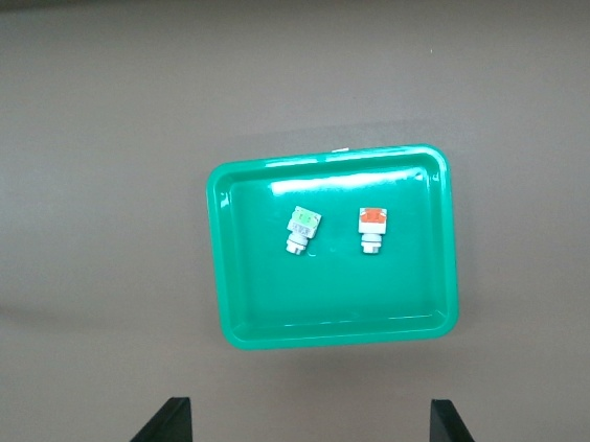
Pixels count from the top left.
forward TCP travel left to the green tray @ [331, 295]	42.2 centimetres.
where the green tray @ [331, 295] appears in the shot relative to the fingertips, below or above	Above.
